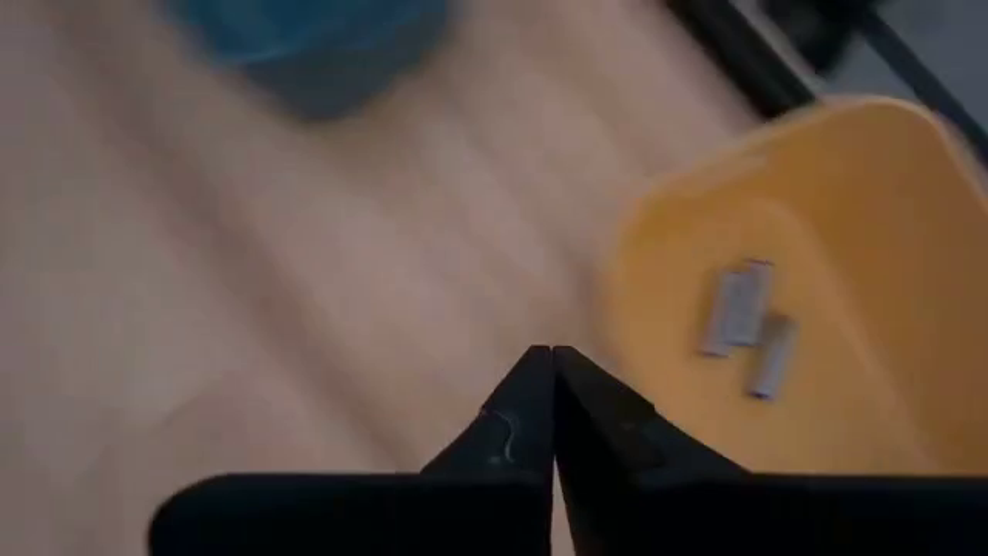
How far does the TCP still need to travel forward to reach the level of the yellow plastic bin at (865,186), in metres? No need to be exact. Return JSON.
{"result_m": 0.11}
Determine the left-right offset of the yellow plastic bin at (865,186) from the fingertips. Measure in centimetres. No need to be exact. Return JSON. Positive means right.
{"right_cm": 14}
